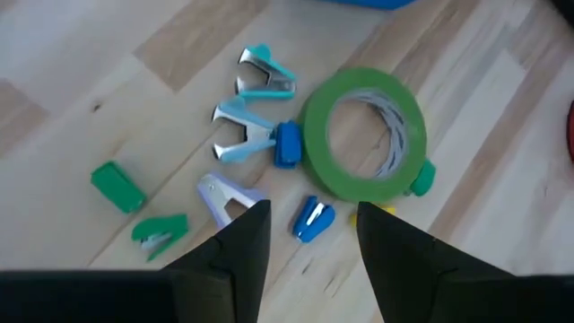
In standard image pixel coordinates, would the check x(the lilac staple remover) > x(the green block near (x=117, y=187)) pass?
Yes.
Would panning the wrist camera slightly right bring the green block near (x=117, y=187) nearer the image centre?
No.
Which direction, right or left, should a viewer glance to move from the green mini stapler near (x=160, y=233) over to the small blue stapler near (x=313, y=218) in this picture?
Right.
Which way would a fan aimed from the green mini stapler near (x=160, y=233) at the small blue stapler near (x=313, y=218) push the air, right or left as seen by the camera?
Right.
